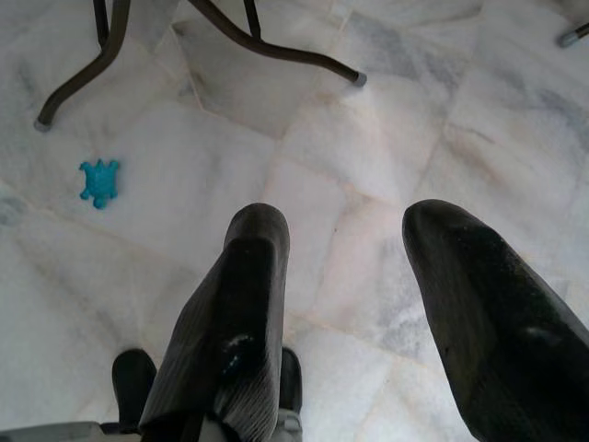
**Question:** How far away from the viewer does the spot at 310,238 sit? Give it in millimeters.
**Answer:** 681 millimeters or so.

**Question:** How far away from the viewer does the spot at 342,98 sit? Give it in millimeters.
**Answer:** 750 millimeters or so.

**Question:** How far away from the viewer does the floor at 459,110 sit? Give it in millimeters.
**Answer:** 762 millimeters or so.

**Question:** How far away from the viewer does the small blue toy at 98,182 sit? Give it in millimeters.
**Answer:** 668 millimeters or so.

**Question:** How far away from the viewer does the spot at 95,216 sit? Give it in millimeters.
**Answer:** 675 millimeters or so.

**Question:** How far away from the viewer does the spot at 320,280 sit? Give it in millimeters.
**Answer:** 666 millimeters or so.

